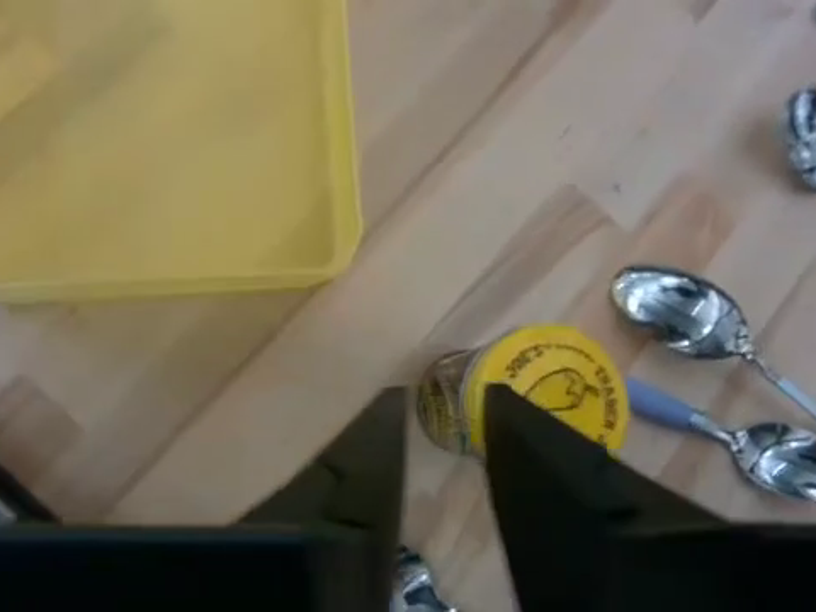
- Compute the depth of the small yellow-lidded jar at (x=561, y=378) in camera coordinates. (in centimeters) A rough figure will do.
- About 16 cm.
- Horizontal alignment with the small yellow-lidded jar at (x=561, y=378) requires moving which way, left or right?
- Right.
